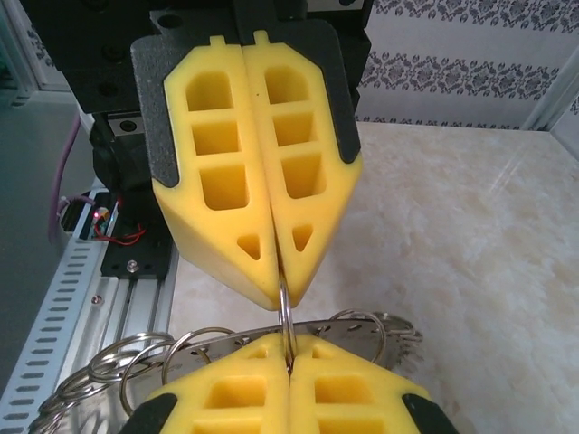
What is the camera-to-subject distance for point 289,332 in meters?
0.085

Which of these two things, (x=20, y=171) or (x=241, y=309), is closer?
(x=241, y=309)

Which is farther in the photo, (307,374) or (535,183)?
(535,183)

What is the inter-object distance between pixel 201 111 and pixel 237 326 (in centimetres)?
31.8

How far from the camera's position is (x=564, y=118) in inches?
29.05

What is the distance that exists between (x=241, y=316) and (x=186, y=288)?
0.069 m

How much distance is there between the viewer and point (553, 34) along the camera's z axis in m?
0.654

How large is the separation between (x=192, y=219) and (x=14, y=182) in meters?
0.524

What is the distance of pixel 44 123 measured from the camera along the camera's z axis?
56.0 cm

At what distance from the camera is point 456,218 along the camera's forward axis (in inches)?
20.50

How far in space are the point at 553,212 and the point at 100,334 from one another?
648 mm

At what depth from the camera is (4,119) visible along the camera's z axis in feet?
1.818

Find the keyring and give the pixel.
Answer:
[231,342]

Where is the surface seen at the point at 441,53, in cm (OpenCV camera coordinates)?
(28.7, -31.5, 66.3)

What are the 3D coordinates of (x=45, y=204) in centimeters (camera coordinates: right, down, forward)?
(-31.1, -2.1, 45.0)

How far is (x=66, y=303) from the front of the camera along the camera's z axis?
1.201ft

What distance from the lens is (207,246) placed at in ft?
0.267

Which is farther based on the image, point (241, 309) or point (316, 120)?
point (241, 309)
